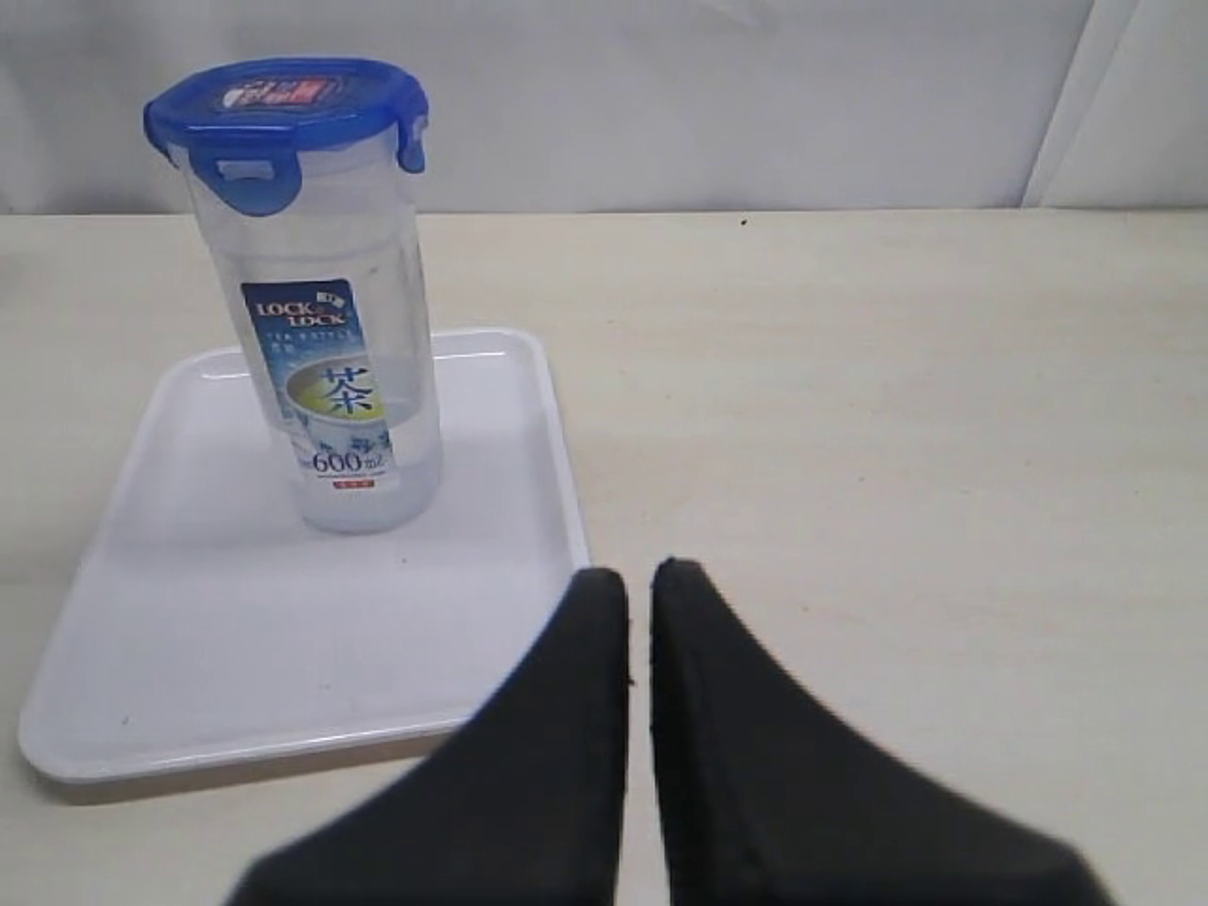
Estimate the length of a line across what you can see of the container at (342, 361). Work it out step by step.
Real span: about 18.9 cm
Edges: (263, 60), (437, 486)
Span in pixels = sqrt((437 - 263)^2 + (486 - 60)^2) = 460 px
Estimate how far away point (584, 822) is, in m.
0.060
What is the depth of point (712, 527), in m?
0.414
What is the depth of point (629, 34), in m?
0.607
